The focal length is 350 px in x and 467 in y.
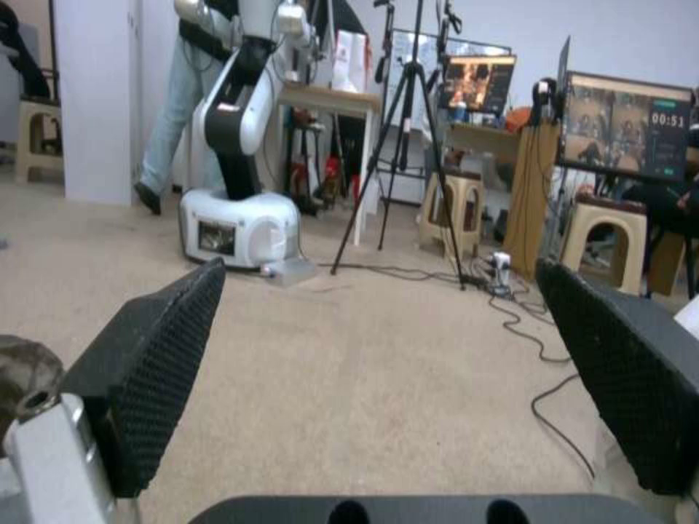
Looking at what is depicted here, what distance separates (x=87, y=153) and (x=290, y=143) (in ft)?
4.376

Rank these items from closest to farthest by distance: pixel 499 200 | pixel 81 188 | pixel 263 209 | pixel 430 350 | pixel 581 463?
pixel 581 463 < pixel 430 350 < pixel 263 209 < pixel 81 188 < pixel 499 200

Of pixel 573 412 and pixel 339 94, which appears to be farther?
pixel 339 94

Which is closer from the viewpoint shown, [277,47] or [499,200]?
[277,47]

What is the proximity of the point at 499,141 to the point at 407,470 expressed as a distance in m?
2.414

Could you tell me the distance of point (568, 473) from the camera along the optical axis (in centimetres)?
77.8

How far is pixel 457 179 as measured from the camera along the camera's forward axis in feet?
7.604

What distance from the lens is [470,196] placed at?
2.477 m

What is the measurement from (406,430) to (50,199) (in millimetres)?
2394

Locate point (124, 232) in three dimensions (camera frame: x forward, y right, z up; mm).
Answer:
(1807, -1157, 116)

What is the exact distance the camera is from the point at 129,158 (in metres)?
2.190

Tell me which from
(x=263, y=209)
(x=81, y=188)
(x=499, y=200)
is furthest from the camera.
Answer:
(x=499, y=200)

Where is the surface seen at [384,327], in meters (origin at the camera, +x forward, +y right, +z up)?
(1.310, 0.124, -0.180)

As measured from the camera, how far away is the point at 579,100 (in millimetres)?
1745

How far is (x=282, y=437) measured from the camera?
738mm

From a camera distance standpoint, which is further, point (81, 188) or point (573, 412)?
point (81, 188)

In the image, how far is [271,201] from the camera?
5.409 feet

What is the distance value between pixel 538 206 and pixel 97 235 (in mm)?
2392

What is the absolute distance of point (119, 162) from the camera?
7.178 ft

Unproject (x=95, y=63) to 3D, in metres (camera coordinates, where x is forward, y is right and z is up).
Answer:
(2.036, -1.472, 0.864)

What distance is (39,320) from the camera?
0.981 metres

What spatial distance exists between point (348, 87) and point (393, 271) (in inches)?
36.27

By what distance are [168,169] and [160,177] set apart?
63mm
